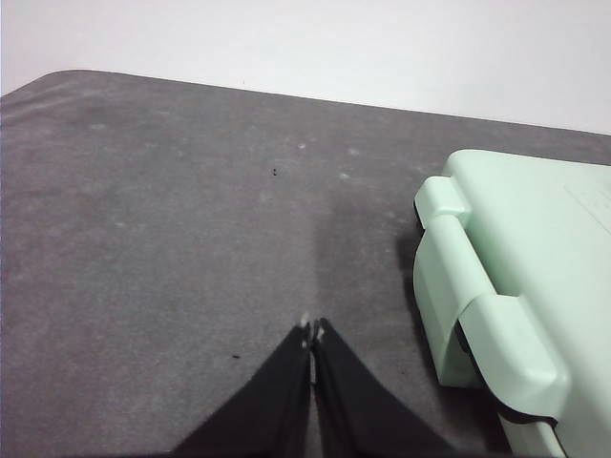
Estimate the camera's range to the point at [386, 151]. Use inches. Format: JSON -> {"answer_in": 21.6}
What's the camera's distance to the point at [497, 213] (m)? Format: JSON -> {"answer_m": 0.260}
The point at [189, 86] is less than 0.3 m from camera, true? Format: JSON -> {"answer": false}
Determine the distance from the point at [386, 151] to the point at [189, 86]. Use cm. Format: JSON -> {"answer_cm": 32.8}
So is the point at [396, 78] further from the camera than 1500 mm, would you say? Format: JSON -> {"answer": false}
